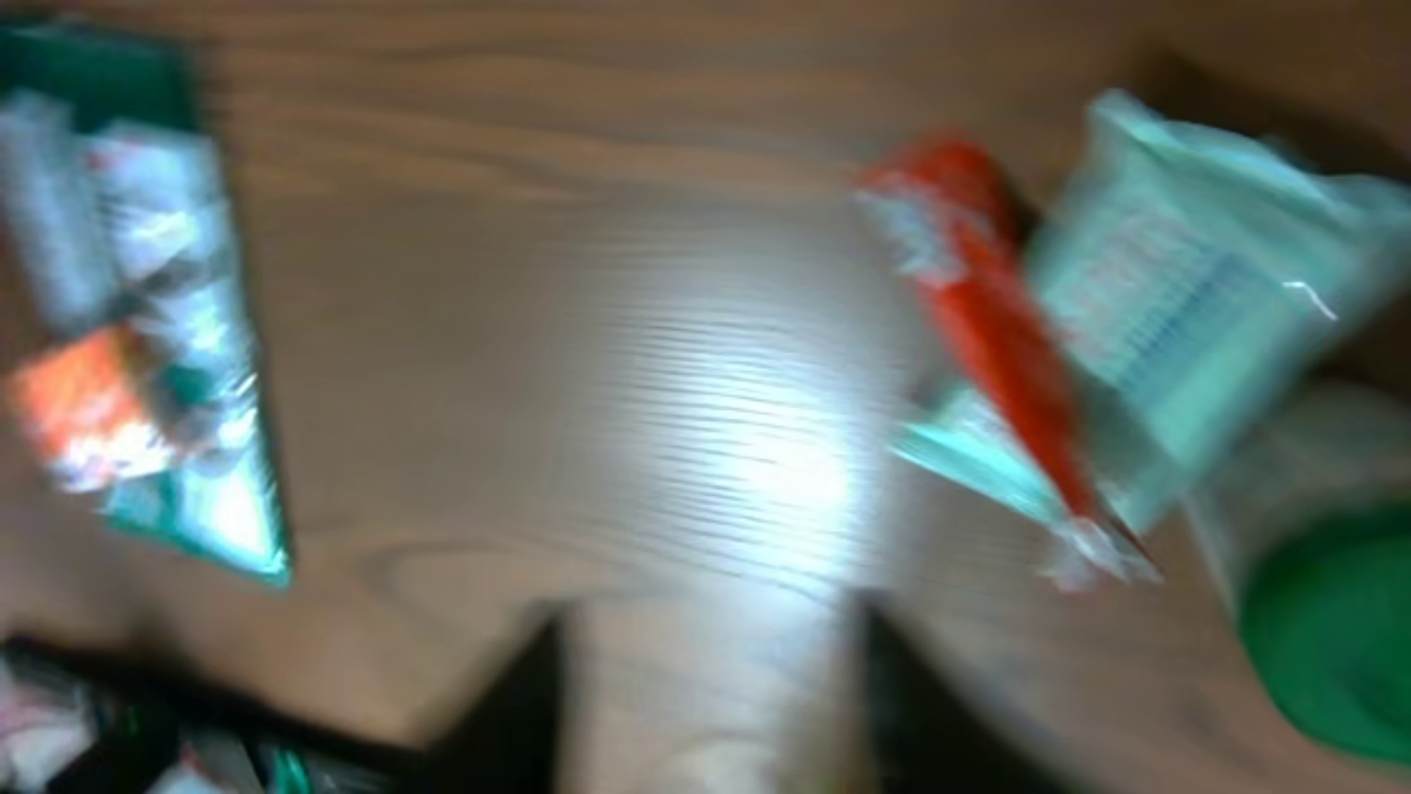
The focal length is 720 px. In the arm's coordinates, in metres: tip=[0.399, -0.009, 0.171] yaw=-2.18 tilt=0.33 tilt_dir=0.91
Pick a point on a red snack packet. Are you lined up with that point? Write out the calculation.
Red snack packet: pixel (933, 195)
Where the gripper would land: (869, 298)
Gap right in the image ≈ 0.018 m
Gap up in the image ≈ 0.038 m
Image right, in the arm's axes = (cos(yaw), sin(yaw)) = (cos(-2.18), sin(-2.18)) = (-0.572, -0.820)
Image up, in the arm's axes = (-sin(yaw), cos(yaw)) = (0.820, -0.572)
Move = gap right × image right + gap up × image up = 0.018 × (-0.572, -0.820) + 0.038 × (0.820, -0.572) = (0.021, -0.036) m
Goal = tip + move = (0.399, -0.009) + (0.021, -0.036) = (0.420, -0.045) m
Length of the move = √(0.021² + (-0.036)²) = 0.042 m
Lined up (within 0.02 m)? 0.042 ≥ 0.02, so no
